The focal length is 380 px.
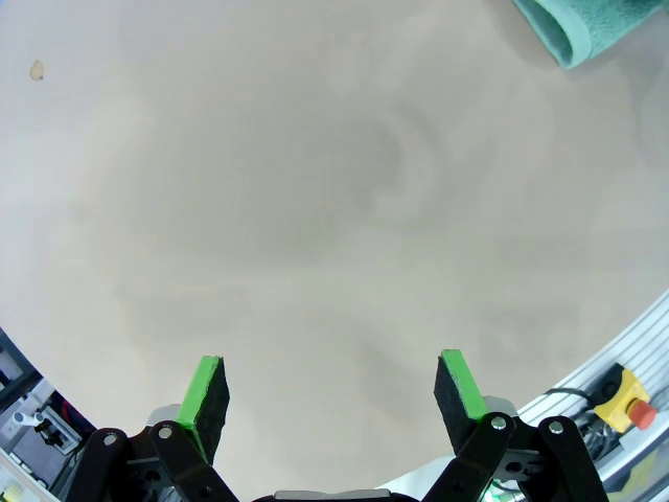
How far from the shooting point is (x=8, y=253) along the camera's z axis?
0.864ft

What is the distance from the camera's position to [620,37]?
0.17 metres

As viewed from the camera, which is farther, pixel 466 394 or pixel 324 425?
pixel 324 425

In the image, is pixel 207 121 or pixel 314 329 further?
pixel 314 329

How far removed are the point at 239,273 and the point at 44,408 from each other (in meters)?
1.82

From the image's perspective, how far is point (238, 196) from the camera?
0.24 meters

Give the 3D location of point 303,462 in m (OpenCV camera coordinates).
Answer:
(-0.029, 0.200, 0.331)

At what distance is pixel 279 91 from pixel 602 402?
571 millimetres

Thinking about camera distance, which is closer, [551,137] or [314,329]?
[551,137]

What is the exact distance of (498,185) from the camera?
235 millimetres

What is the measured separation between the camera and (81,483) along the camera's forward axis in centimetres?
6.8

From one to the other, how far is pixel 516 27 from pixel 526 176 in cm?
10.2

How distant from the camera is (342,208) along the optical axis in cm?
24.4

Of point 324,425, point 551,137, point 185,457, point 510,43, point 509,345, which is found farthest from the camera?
point 324,425

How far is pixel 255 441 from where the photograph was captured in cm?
32.2

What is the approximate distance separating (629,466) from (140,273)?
80.5 centimetres

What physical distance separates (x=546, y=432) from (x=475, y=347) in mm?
202

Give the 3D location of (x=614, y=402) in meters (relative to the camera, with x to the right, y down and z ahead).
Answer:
(0.403, 0.208, 0.408)

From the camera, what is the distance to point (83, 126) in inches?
8.87

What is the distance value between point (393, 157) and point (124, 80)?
0.19 meters

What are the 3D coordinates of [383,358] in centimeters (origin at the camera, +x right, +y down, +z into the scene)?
(3.8, 7.8, 28.3)

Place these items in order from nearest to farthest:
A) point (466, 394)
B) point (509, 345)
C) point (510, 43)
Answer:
point (466, 394) → point (510, 43) → point (509, 345)

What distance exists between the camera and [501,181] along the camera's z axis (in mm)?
233
